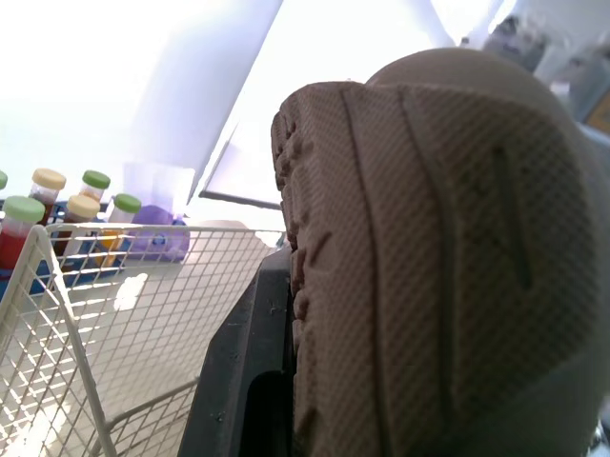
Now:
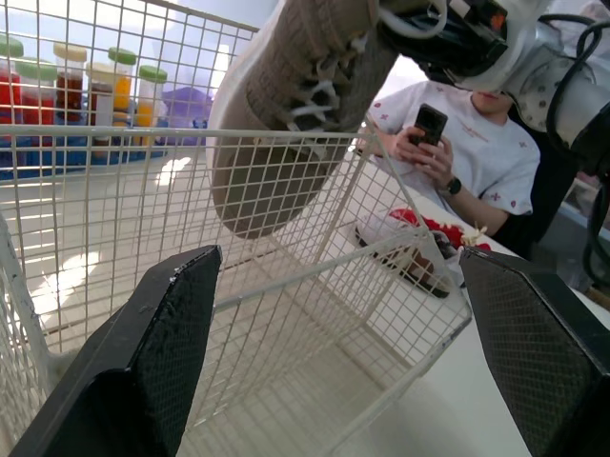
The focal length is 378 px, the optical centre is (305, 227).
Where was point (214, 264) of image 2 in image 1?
on the gripper
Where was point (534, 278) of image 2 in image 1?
on the gripper
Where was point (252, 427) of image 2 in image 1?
out of view
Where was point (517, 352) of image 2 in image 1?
on the gripper
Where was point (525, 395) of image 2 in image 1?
on the gripper
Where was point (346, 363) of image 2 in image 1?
out of view
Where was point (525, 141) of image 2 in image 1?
hidden
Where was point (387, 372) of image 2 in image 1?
out of view
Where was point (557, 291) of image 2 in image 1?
on the gripper
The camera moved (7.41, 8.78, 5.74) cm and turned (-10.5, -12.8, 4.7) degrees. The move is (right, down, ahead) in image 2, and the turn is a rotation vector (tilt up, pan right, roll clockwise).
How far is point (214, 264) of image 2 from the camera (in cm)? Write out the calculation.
Match in image 1: it moves with the camera, so can't triangulate
Depth ~ 9.6 cm
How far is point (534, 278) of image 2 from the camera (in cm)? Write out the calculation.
Match in image 1: it moves with the camera, so can't triangulate
Depth ~ 7.3 cm
